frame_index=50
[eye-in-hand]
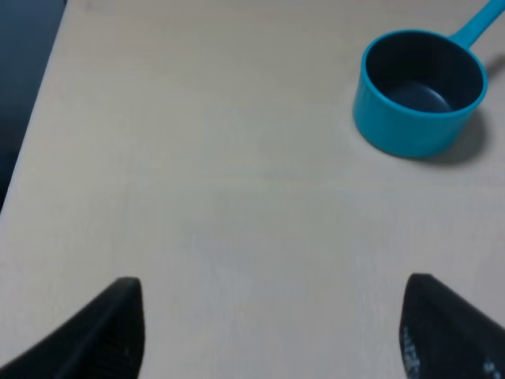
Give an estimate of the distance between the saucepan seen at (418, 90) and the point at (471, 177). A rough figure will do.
0.11 m
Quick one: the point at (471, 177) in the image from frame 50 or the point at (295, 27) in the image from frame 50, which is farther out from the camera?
the point at (295, 27) in the image from frame 50
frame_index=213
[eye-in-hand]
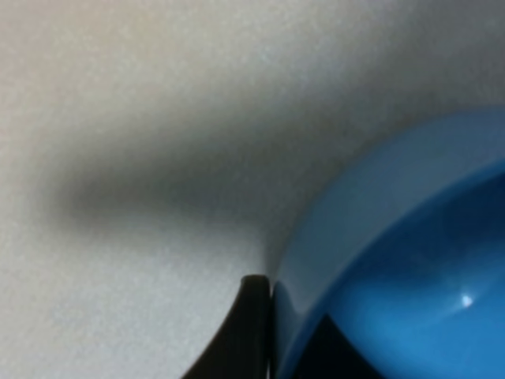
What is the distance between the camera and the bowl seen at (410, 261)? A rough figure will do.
0.14 m
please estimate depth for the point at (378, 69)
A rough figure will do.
0.12 m
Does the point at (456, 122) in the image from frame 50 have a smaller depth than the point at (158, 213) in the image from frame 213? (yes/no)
no
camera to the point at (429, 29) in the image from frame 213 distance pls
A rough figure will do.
0.12 m
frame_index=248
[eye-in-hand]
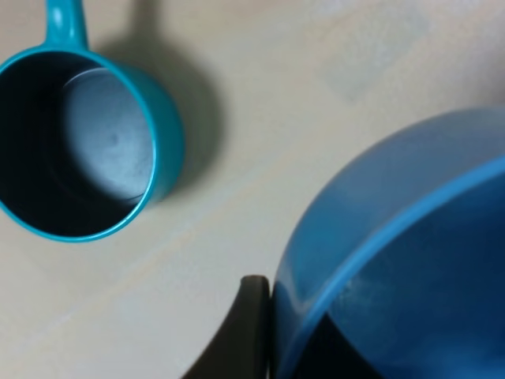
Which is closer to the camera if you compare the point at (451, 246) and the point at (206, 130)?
the point at (451, 246)
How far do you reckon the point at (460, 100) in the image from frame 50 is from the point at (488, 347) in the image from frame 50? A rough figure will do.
0.42 m
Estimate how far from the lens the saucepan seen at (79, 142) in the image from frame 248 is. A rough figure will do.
0.33 m
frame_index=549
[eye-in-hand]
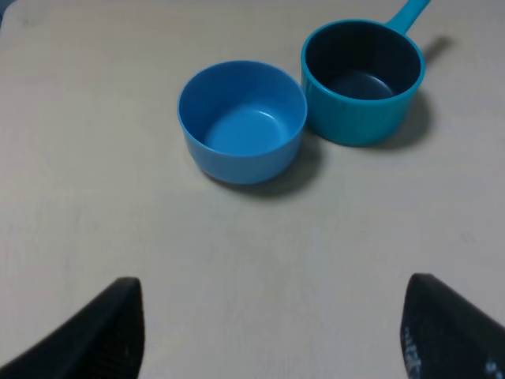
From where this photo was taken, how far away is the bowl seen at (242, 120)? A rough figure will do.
0.47 m
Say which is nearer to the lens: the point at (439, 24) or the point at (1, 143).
the point at (1, 143)
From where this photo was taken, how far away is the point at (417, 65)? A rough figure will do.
0.43 m
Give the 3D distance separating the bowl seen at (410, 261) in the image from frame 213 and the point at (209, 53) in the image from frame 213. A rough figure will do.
0.08 m
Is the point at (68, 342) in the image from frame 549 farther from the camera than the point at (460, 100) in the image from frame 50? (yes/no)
no
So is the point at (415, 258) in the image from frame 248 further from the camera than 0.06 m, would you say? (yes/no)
yes
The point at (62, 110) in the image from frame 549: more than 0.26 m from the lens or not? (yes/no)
yes
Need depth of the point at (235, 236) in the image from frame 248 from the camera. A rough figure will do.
0.33 m
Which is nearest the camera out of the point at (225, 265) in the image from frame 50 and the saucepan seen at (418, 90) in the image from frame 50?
the point at (225, 265) in the image from frame 50
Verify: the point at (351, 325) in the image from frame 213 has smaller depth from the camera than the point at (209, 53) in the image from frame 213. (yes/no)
no
